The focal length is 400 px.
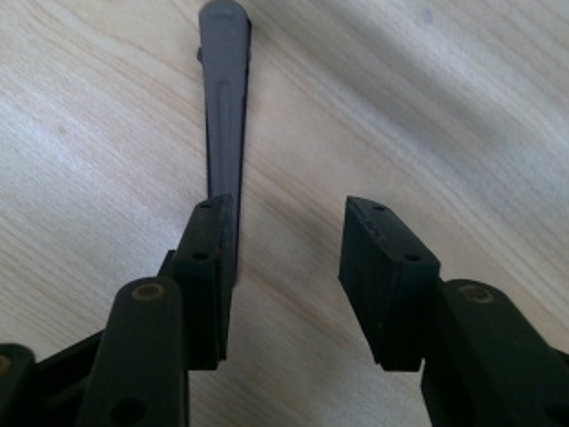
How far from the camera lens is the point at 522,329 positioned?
0.06 m

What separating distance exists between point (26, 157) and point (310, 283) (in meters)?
0.09

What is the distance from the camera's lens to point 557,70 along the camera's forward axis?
0.12 meters

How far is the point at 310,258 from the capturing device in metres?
0.12

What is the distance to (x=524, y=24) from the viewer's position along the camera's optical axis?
11.4cm

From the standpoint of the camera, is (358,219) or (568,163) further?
(568,163)

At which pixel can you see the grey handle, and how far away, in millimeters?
(223,97), 105 millimeters

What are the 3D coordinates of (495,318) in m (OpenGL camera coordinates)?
(0.033, -0.017, -0.065)

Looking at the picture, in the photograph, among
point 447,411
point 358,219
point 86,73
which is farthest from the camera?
point 86,73

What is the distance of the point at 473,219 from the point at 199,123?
8.5cm

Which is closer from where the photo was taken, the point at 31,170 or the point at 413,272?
the point at 413,272

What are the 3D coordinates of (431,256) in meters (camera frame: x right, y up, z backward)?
(0.027, -0.008, -0.074)

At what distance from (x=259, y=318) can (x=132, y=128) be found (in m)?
0.07

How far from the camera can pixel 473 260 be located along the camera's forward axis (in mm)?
123

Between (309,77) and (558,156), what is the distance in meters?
0.08

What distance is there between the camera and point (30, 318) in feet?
0.39

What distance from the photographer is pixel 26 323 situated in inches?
4.67

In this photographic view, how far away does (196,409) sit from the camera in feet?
0.41
